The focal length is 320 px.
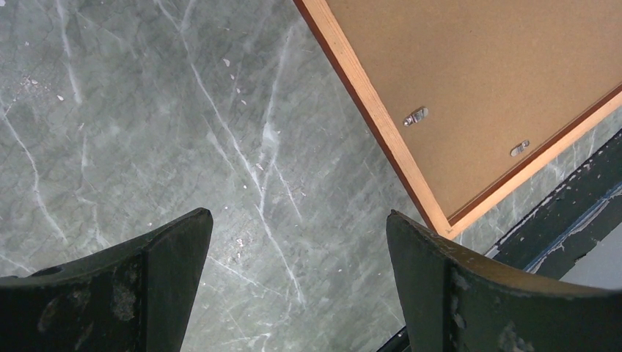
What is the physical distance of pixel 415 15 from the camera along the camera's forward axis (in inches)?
9.71

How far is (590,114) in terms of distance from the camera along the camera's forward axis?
31.6cm

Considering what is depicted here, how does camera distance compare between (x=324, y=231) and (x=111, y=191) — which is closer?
(x=111, y=191)

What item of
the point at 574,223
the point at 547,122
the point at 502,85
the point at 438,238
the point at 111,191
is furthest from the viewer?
the point at 574,223

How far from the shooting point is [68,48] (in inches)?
7.88

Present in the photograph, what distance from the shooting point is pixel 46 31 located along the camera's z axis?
7.68 inches

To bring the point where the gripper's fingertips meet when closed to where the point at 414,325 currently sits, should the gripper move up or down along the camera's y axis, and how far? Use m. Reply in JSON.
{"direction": "down", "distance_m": 0.034}

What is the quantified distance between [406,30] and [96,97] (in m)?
0.23

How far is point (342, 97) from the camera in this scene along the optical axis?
0.848 ft

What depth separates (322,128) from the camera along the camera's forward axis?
0.26 m

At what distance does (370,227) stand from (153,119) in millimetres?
206

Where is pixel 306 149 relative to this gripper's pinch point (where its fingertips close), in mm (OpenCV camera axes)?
(3, -41, 113)

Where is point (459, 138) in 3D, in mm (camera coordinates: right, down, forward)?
(137, -37, 289)

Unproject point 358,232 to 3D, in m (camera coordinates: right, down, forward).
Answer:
(0.045, 0.052, 0.300)

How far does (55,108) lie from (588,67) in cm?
45.7

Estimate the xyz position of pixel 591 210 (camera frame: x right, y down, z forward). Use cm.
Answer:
(33.7, 3.8, 37.5)

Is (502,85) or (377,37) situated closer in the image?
(377,37)

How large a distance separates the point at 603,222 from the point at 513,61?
261 mm

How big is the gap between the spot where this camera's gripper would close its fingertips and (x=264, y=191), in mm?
118

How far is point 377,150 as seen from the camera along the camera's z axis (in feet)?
0.92

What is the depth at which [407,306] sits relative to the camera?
11.7 cm

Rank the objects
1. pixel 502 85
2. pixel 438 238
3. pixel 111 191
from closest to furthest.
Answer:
1. pixel 438 238
2. pixel 111 191
3. pixel 502 85

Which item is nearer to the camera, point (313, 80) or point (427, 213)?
point (313, 80)

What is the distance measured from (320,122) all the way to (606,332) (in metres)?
0.23

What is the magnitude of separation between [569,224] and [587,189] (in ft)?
0.15

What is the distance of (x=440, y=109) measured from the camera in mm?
275

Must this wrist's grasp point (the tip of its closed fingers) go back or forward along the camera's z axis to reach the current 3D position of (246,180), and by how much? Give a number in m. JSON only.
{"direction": "forward", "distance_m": 0.107}
